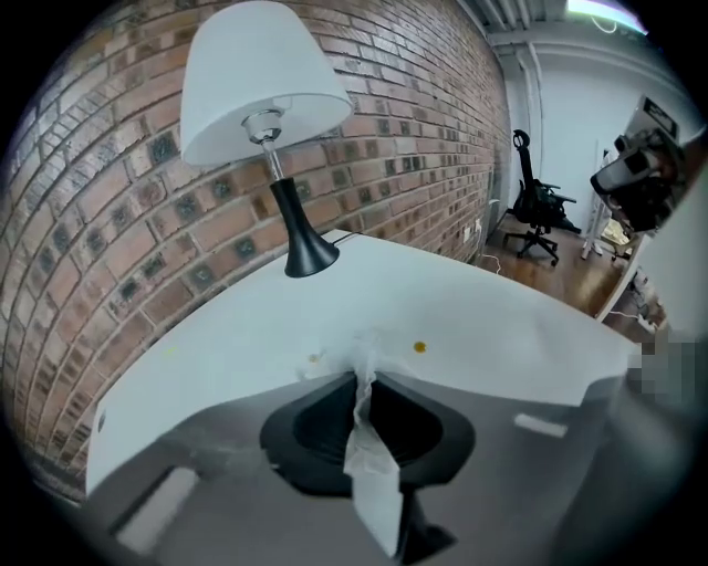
**Question:** Between pixel x=362, y=326 and pixel x=309, y=146, how much farther out is the latter?
1) 8.4 cm 2) 3.4 cm 3) 5.4 cm 4) 13.0 cm
**Answer:** 4

**Question:** I'd like the distance from the camera to pixel x=207, y=344.
1) 24.4 cm 2) 17.3 cm
**Answer:** 2

**Question:** Roughly how far is pixel x=362, y=326 from pixel x=309, y=146 in the actual scene?
1) 22.7 cm 2) 37.4 cm 3) 8.4 cm 4) 13.8 cm
**Answer:** 2

**Question:** What depth does the camera see pixel x=356, y=155 at?
1) 35.3 cm 2) 25.2 cm
**Answer:** 1

**Question:** For the log: distance between pixel x=262, y=232 and pixel x=315, y=296?
1) 21.1 cm 2) 13.5 cm
**Answer:** 1

**Question:** Compute the norm of the vector from pixel x=466, y=156 to pixel x=207, y=344.
1) 190.3 cm 2) 124.0 cm
**Answer:** 2

